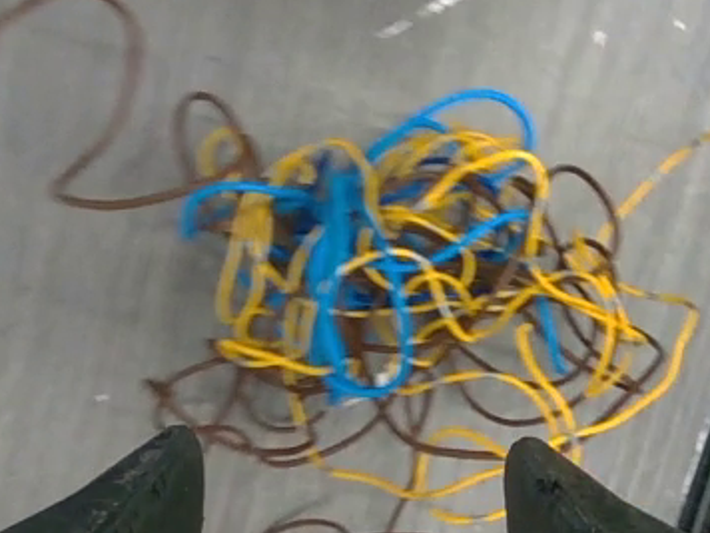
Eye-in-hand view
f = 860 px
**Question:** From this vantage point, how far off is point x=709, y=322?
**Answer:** ~25.6 cm

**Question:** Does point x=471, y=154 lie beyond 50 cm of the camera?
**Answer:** no

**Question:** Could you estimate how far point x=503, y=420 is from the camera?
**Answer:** ~25.5 cm

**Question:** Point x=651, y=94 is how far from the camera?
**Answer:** ~24.9 cm

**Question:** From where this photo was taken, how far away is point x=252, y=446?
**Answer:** ~25.1 cm

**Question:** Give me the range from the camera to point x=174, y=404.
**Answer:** ~24.9 cm

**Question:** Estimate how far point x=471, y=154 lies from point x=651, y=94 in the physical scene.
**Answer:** ~5.7 cm

